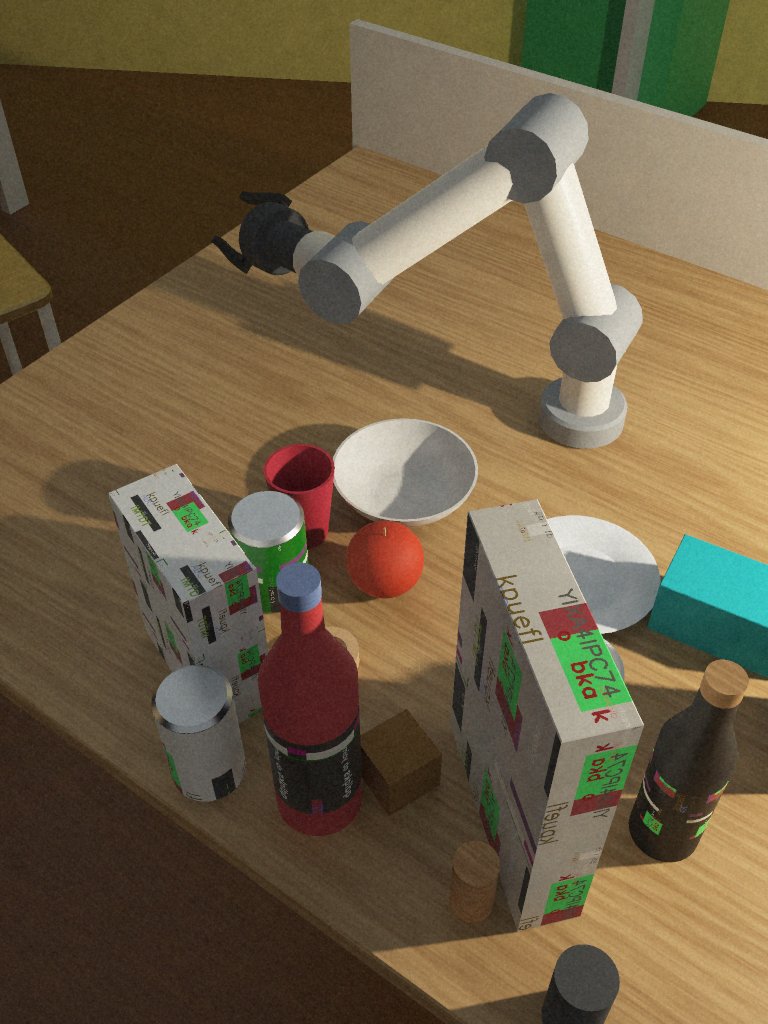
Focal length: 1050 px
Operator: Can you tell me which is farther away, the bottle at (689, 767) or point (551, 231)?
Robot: Point (551, 231)
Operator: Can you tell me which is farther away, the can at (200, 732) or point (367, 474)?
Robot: Point (367, 474)
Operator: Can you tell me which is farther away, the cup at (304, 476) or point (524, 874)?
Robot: The cup at (304, 476)
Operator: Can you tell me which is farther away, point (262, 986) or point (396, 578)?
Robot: Point (262, 986)
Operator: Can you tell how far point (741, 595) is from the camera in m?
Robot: 0.992 m
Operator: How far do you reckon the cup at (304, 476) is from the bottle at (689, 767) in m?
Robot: 0.515 m
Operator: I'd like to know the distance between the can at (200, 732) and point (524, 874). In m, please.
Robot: 0.275 m
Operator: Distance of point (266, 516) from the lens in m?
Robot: 1.008 m
